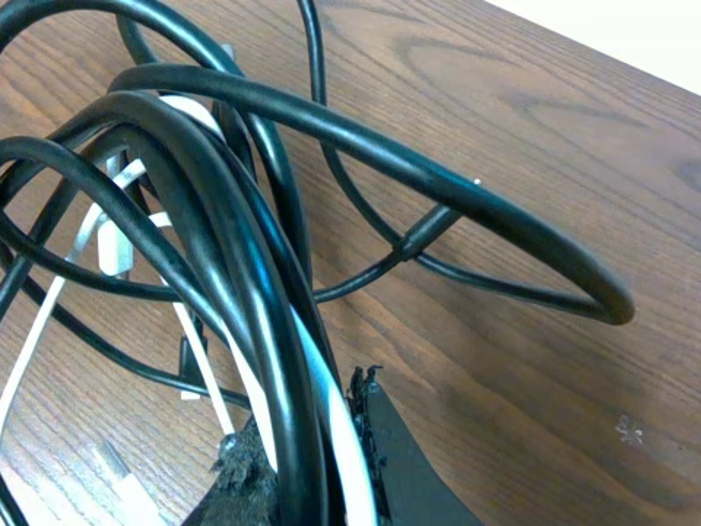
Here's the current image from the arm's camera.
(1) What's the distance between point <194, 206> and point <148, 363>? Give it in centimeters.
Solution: 22.4cm
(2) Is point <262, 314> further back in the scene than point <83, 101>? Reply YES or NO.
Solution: NO
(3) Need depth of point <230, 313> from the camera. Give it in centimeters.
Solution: 6.4cm
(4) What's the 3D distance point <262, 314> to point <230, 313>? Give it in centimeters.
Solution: 0.6cm
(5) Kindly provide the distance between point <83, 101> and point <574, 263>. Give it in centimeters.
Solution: 37.2cm
